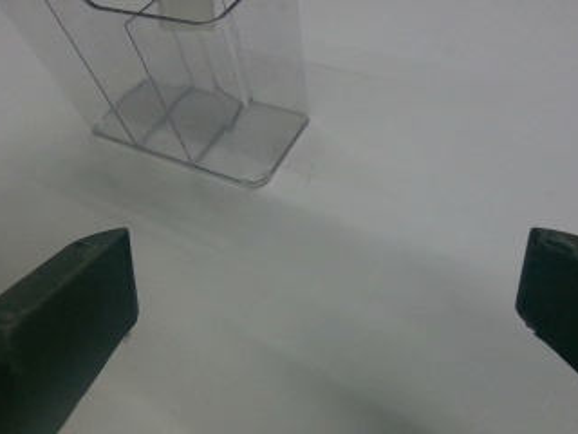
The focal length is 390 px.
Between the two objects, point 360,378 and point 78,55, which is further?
point 78,55

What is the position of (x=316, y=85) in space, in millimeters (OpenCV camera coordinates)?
(18, -84, 251)

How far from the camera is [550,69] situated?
22.9cm

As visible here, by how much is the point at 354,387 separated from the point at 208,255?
8.6 cm

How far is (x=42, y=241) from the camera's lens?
0.203m

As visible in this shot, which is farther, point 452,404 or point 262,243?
point 262,243

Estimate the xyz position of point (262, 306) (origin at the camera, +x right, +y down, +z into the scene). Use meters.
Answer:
(-0.011, 0.037, 0.164)

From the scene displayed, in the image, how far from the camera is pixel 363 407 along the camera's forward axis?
13.7 cm

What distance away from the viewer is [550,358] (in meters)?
0.137

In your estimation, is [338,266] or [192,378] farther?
[338,266]

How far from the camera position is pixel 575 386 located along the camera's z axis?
0.131 meters

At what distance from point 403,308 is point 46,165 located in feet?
0.732

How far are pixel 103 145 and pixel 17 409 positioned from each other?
215 mm

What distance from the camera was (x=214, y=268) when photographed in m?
0.179

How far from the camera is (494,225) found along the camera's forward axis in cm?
17.2

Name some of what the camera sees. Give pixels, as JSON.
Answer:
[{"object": "clear holder", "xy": [194, 109]}]

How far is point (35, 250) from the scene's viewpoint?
0.200 meters

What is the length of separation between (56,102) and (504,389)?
317 millimetres
